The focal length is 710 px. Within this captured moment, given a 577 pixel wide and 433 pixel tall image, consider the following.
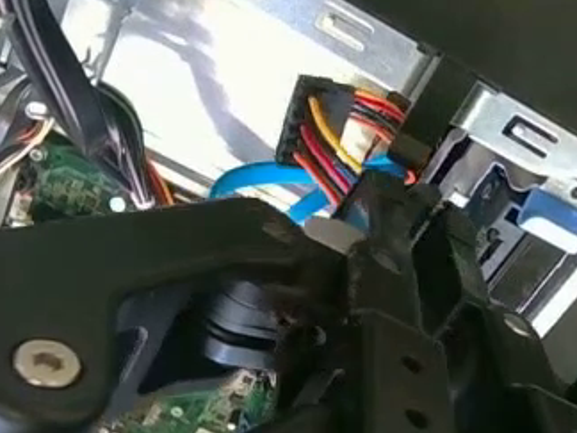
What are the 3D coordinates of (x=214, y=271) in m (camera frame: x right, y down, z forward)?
(-0.011, 0.008, 0.105)

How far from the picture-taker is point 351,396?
87mm

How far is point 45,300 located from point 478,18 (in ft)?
0.327

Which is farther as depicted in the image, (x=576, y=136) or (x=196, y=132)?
(x=196, y=132)

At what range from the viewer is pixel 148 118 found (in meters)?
0.349

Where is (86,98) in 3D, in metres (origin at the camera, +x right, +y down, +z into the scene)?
(-0.059, -0.034, 0.218)

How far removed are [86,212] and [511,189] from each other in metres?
0.237

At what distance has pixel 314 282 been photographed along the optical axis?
0.377 ft

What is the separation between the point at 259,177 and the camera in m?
0.205

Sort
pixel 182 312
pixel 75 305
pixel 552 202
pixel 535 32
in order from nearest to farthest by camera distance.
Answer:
pixel 75 305
pixel 182 312
pixel 535 32
pixel 552 202

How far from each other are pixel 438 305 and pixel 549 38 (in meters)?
0.058

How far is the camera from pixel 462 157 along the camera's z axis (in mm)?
183

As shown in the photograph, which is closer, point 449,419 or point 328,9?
point 449,419

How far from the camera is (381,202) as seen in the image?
147 millimetres

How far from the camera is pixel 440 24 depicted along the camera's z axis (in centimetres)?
14.1

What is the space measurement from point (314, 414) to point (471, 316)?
50mm

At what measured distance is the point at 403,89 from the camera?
153 mm

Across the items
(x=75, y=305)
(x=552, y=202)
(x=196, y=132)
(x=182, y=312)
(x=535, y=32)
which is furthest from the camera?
(x=196, y=132)

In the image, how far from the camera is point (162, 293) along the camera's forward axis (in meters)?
0.097

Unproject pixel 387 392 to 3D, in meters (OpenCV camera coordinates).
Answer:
(0.012, 0.022, 0.085)

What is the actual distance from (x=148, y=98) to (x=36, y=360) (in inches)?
11.10

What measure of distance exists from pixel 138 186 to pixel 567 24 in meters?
0.181

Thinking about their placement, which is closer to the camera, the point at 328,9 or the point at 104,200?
the point at 328,9
